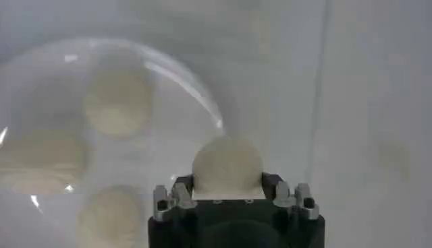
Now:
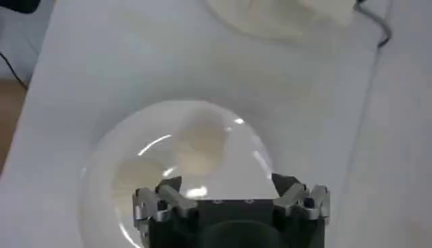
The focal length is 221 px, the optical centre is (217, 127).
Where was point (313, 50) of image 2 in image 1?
out of view
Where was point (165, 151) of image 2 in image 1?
[74, 108]
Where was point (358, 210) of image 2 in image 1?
[337, 145]
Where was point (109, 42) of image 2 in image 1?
out of view
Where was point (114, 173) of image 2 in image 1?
[4, 148]
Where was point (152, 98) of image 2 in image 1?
[38, 40]
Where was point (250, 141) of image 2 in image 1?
[186, 78]
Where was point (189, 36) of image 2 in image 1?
out of view
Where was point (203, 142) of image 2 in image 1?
[125, 89]
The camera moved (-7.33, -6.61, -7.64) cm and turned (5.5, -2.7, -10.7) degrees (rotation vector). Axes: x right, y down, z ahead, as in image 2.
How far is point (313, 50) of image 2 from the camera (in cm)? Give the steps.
In image 1: out of view, so can't triangulate
Depth: about 43.6 cm
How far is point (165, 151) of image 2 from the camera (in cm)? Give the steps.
In image 1: (74, 108)
Lens distortion: small
Corrected for the turn = (74, 108) rotated by (-5.5, 2.7, 10.7) degrees = (93, 105)
Shift in x = 93 - 165 = -72 px
Pixels from centre = 93 - 217 = -124 px
Depth = (focal length * move right - pixels from centre * move ahead) / shift = (221 * (-7.33) - (-124) * (-7.64)) / (-72) = (-1619.93 - 947.36) / (-72) = -2567.29 / (-72) = 35.7 cm
